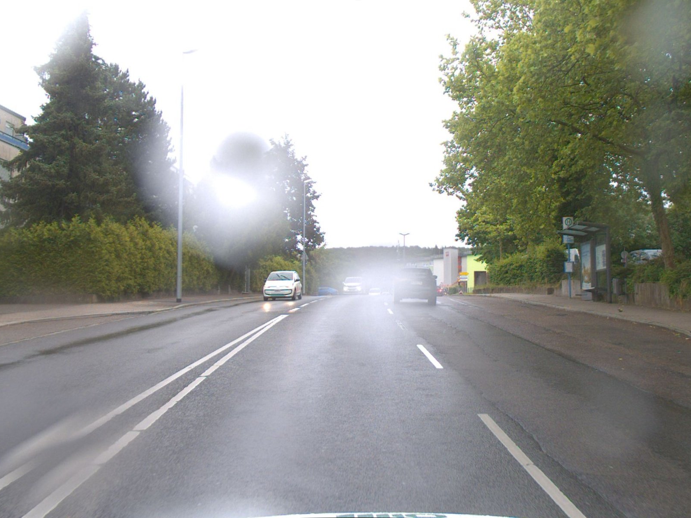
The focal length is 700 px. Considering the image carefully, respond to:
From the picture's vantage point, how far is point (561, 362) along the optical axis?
10.6 meters

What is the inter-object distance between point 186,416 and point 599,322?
1420cm

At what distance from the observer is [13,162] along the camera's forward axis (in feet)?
98.2

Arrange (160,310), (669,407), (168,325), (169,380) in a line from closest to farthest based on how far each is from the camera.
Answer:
(669,407), (169,380), (168,325), (160,310)

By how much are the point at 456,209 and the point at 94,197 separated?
1589 inches

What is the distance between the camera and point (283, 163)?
71.1 meters

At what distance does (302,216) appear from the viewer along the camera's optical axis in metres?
70.1

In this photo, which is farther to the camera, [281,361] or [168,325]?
[168,325]

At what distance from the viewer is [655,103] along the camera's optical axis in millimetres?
21110

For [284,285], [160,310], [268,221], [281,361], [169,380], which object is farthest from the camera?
[268,221]

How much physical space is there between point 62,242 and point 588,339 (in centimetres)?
1924

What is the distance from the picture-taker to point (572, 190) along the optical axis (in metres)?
32.4

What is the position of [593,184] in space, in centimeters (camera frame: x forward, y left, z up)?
(3033, -1085, 311)

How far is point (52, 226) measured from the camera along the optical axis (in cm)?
2571

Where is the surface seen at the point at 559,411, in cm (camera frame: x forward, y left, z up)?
(711, -219, -149)

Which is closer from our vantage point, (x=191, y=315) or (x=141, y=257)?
(x=191, y=315)

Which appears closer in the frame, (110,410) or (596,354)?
(110,410)

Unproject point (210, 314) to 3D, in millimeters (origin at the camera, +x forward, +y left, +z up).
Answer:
(20033, 3856, -1526)

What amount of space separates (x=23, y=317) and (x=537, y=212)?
3480 cm

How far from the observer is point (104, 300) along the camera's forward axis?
25.6 metres

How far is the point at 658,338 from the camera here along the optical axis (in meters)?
14.2

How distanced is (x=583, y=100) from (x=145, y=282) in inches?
760

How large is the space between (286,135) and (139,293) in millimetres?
42562
